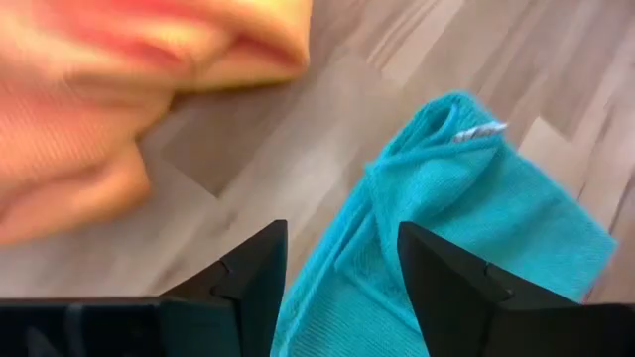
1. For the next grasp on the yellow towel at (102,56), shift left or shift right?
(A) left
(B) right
A
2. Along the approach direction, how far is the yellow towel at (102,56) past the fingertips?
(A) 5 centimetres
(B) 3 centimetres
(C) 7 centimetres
B
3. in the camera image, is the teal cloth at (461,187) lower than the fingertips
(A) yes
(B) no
B
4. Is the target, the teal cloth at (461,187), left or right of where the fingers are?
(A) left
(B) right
B
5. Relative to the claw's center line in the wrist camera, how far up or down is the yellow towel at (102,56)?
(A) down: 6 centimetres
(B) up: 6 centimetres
B
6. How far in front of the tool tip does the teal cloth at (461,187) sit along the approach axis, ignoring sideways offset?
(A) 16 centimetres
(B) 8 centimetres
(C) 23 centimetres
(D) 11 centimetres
B
